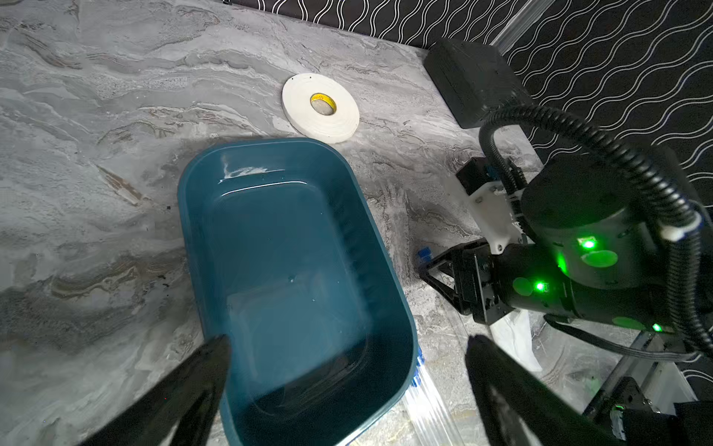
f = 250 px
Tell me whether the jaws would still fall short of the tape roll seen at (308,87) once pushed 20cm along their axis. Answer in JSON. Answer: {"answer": true}
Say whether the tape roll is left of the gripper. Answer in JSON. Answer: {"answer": true}
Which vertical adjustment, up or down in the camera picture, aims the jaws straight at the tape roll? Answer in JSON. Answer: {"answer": "up"}
